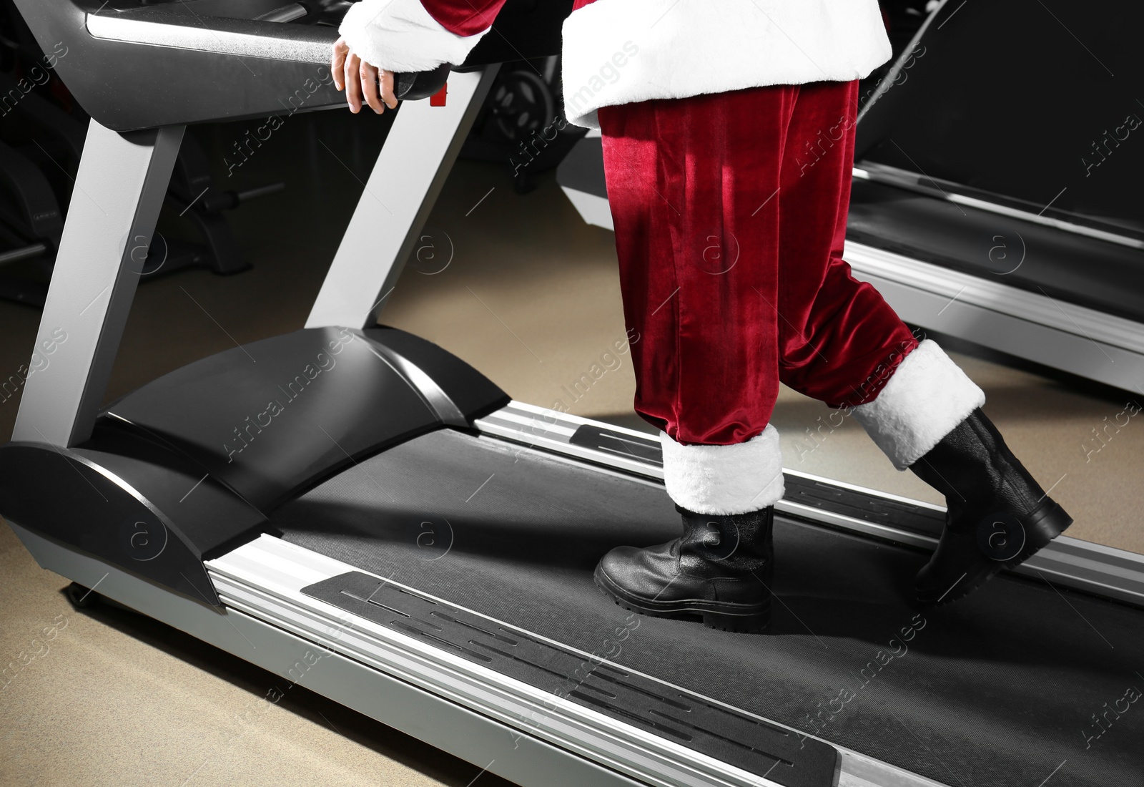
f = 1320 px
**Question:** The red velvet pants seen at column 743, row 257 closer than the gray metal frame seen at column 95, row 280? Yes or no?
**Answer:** yes

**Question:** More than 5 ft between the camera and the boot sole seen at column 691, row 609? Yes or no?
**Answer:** yes

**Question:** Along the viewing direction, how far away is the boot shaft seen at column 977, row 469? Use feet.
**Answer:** 7.1 ft

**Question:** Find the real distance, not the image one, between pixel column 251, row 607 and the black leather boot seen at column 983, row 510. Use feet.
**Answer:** 4.1 ft

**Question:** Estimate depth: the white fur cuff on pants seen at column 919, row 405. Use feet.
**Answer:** 7.1 ft

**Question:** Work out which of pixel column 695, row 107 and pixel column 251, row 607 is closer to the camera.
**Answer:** pixel column 695, row 107

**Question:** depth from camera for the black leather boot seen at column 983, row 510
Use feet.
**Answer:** 7.1 ft

